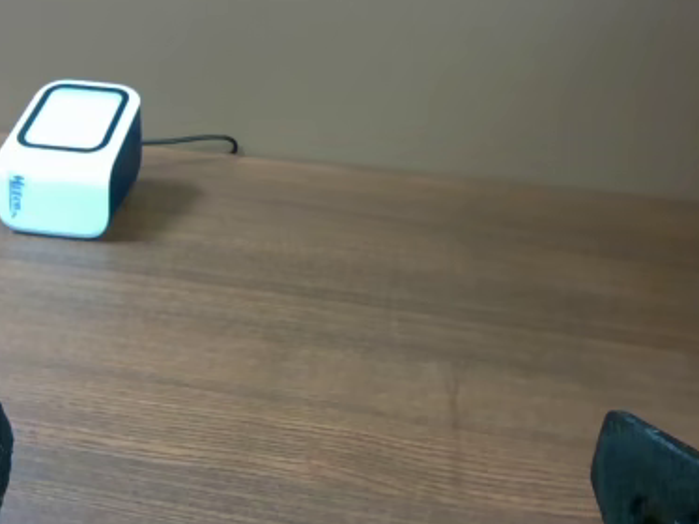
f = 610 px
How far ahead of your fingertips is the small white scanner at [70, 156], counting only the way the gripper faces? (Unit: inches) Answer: 14.1
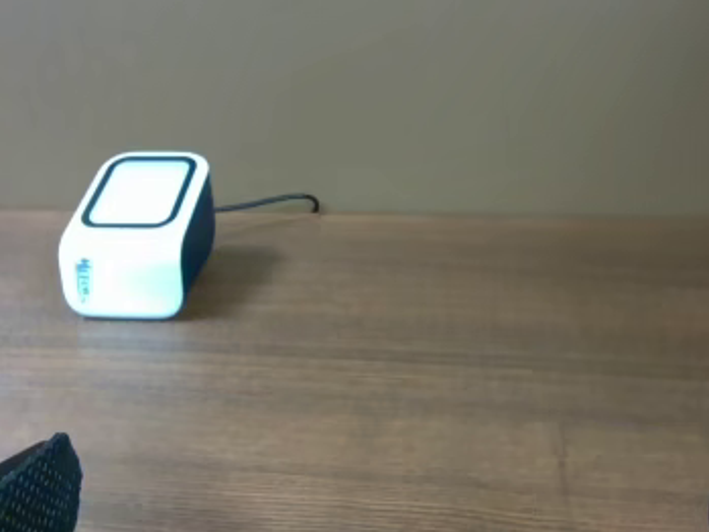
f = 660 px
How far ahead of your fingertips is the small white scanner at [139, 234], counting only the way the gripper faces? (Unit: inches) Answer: 13.8
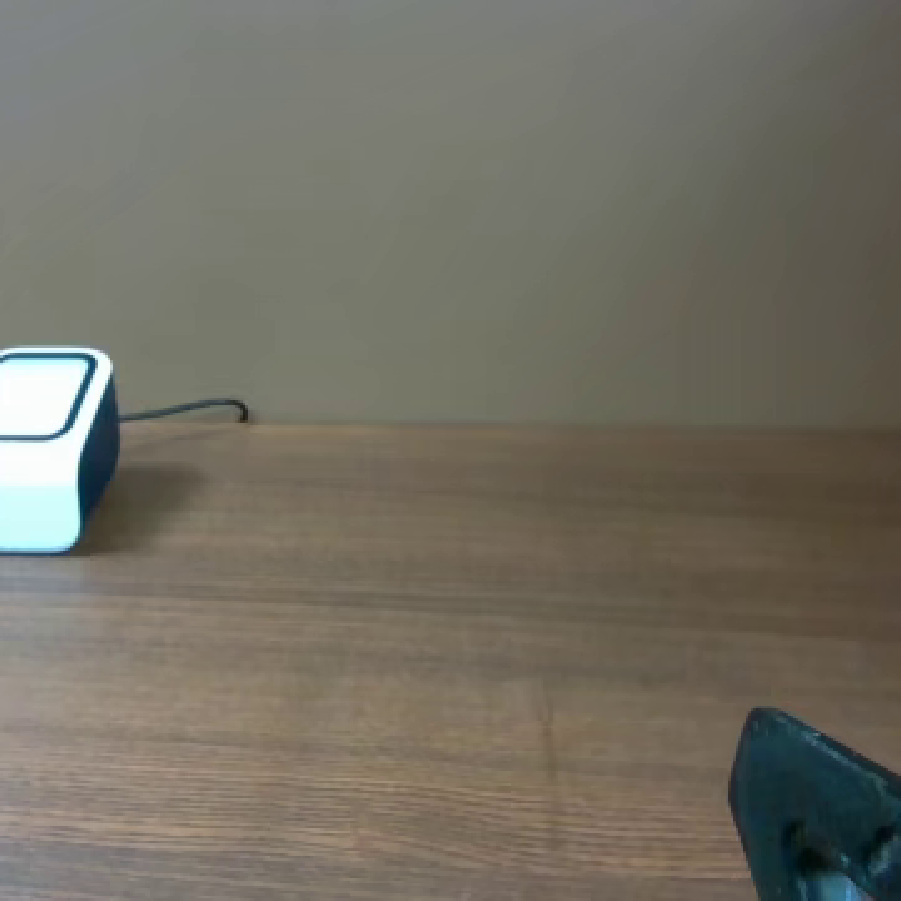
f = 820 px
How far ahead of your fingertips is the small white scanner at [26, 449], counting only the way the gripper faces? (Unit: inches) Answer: 13.8
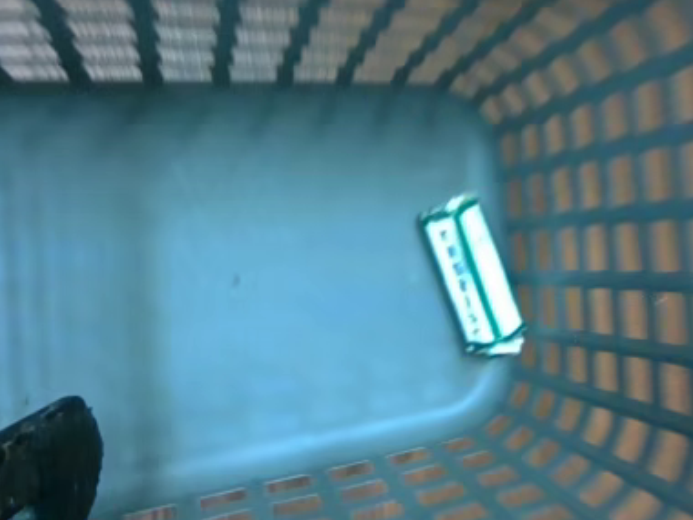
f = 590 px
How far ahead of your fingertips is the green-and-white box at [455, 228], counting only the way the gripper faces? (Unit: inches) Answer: 10.1
